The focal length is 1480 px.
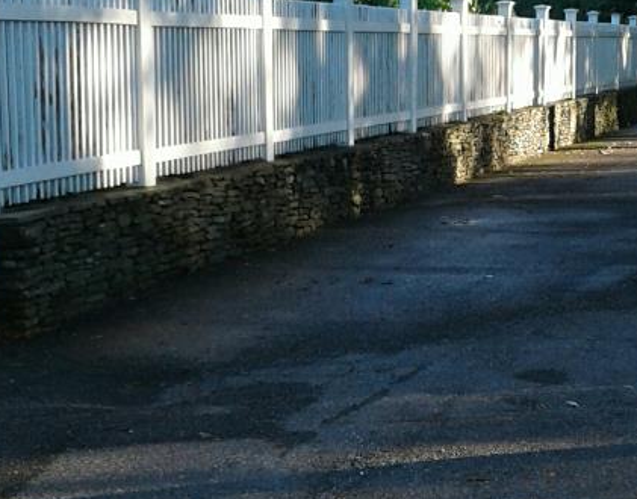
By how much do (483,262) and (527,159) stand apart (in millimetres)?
10812

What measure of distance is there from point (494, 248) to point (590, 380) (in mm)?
5161

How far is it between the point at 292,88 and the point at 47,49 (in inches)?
179

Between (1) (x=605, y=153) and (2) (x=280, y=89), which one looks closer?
(2) (x=280, y=89)

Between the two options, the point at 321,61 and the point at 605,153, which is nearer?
the point at 321,61

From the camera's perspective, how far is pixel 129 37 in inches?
421

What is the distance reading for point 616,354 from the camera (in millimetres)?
8504

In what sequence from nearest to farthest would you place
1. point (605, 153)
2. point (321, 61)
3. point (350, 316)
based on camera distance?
point (350, 316) → point (321, 61) → point (605, 153)

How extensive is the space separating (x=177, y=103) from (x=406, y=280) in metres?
2.24

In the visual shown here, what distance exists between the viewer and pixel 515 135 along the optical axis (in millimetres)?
22128

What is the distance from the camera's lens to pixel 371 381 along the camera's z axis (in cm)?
791

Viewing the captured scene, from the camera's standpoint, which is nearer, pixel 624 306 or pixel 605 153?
pixel 624 306

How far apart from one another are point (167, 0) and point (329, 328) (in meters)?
3.28

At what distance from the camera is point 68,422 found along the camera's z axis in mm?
7109

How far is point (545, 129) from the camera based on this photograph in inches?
951

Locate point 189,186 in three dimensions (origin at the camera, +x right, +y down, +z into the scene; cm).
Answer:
(-98, -48, 1135)

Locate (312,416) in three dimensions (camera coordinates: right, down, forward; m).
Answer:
(-0.03, 0.81, 7.18)

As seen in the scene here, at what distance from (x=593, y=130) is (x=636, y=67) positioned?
23.7ft

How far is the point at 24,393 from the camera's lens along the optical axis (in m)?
7.69

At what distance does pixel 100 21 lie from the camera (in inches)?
402

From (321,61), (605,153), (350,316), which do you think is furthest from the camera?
(605,153)

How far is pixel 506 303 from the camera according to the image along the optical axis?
1027 cm

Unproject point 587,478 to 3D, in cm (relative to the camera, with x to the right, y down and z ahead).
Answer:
(112, 95, 606)
